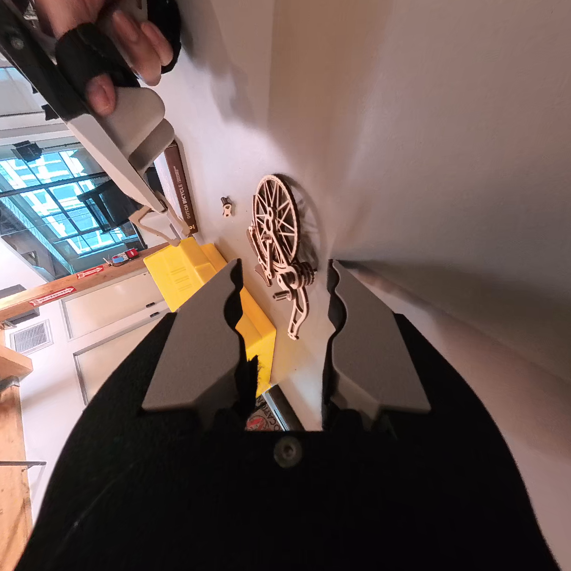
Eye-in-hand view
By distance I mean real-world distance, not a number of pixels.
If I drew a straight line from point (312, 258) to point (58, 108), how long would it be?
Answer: As the crow flies, point (312, 258) to point (58, 108) is 175 millimetres.
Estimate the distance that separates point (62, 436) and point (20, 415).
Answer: The direct distance between point (62, 436) and point (20, 415) works out to 658 millimetres.
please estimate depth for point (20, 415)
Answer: Seen from the camera, point (20, 415) lies at a depth of 3227 millimetres.
